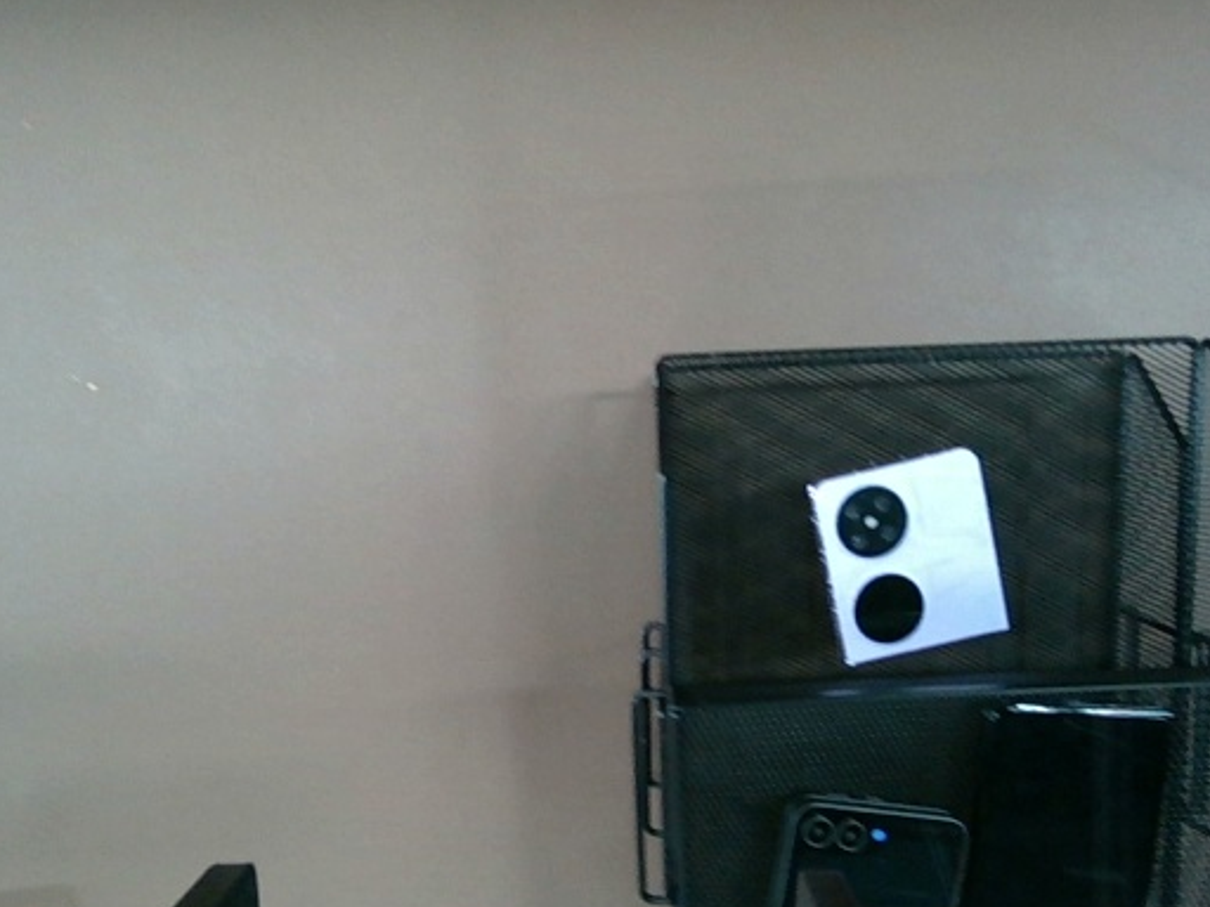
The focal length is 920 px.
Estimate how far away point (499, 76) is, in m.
0.46
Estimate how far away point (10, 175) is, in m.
0.47
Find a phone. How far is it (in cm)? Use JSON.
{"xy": [1071, 775], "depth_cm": 35.6}
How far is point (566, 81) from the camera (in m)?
0.46
